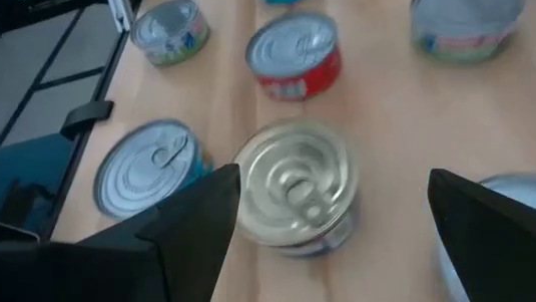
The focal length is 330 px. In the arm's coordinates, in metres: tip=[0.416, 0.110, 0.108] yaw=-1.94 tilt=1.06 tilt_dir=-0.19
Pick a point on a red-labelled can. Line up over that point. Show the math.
Red-labelled can: pixel (295, 54)
Spot straight below the gripper: (386, 266)
Error right in the picture: about -0.048 m
Error up in the picture: about 0.169 m
Picture right, in the arm's axes = (cos(yaw), sin(yaw)) = (cos(-1.94), sin(-1.94)) = (-0.361, -0.933)
Picture up, in the arm's axes = (-sin(yaw), cos(yaw)) = (0.933, -0.361)
Move = error right * picture right + error up * picture up = -0.048 * (-0.361, -0.933) + 0.169 * (0.933, -0.361) = (0.175, -0.016) m
Target = tip + move = (0.416, 0.110) + (0.175, -0.016) = (0.591, 0.094) m
Distance to move = sqrt(0.175^2 + (-0.016)^2) = 0.176 m
Lined up already (within 0.02 m)? 0.176 >= 0.02, so no
